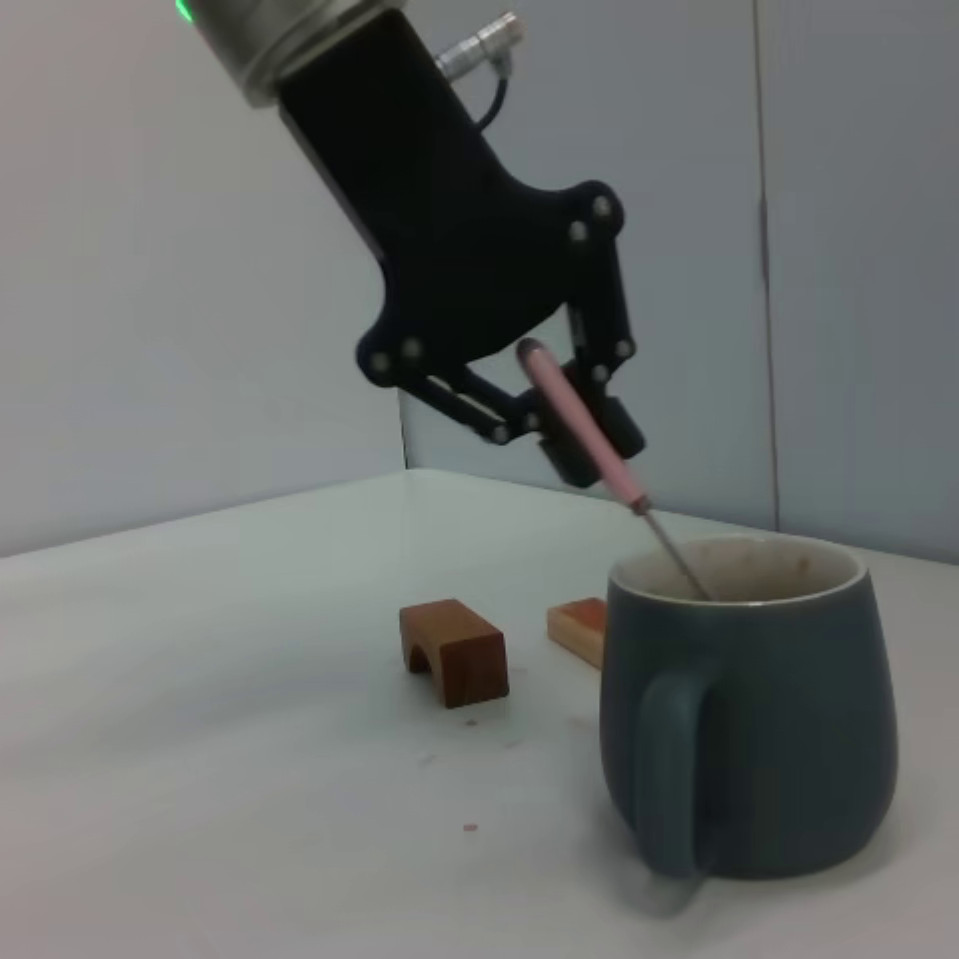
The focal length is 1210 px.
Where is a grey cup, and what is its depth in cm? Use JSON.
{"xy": [750, 704], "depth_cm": 35.0}
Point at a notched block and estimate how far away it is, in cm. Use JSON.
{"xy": [452, 652], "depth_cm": 51.4}
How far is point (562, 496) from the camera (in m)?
0.902
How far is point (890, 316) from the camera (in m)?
0.650
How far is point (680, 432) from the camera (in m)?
0.794
